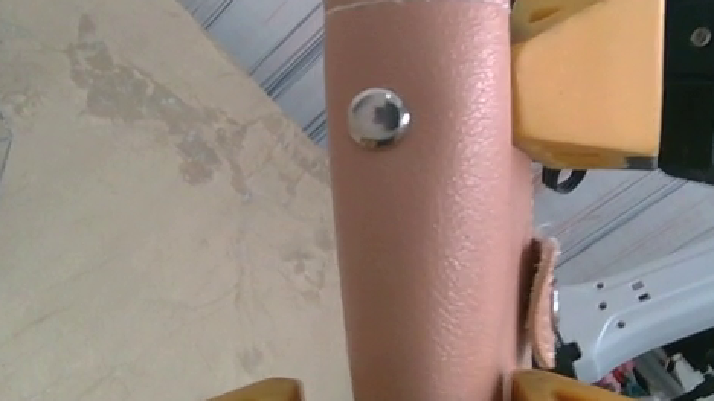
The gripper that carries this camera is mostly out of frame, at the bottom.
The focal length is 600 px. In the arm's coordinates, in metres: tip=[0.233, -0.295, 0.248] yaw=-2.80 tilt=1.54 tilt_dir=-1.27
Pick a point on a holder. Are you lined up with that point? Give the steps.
Holder: at (423, 261)
Going straight down, the gripper lands at: (400, 397)
Gap right in the picture: about -0.017 m (measured parallel to the ground, though from here the point appears right of the landing spot)
Gap up in the picture: about 0.001 m
Picture right, in the arm's axes = (cos(yaw), sin(yaw)) = (cos(-2.80), sin(-2.80)) = (-0.942, -0.335)
Picture up, in the arm's axes = (-sin(yaw), cos(yaw)) = (0.335, -0.942)
Move = gap right * picture right + gap up * picture up = -0.017 * (-0.942, -0.335) + 0.001 * (0.335, -0.942) = (0.016, 0.005) m
New position = tip + move = (0.233, -0.295) + (0.016, 0.005) = (0.249, -0.290) m
Distance to move = sqrt(0.016^2 + 0.005^2) = 0.017 m
Lined up (within 0.02 m)? 0.017 < 0.02, so yes
